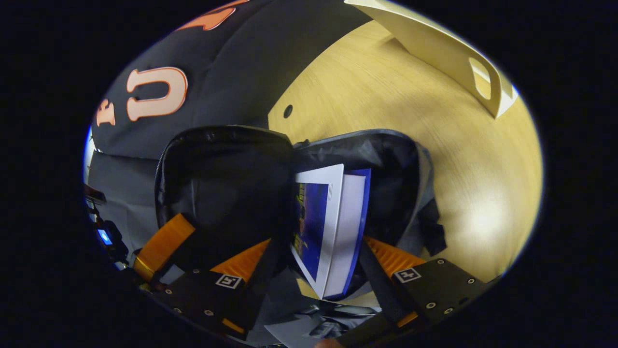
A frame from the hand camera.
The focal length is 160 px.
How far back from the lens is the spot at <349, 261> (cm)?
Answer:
The camera is 10.5cm from the spot at <349, 261>.
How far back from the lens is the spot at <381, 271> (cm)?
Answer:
The camera is 7.2cm from the spot at <381, 271>.
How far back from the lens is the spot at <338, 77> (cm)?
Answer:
The camera is 30.4cm from the spot at <338, 77>.
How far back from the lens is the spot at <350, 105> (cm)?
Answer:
The camera is 28.0cm from the spot at <350, 105>.
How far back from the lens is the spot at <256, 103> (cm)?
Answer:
The camera is 53.3cm from the spot at <256, 103>.
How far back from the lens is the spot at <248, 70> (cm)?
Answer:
The camera is 36.3cm from the spot at <248, 70>.
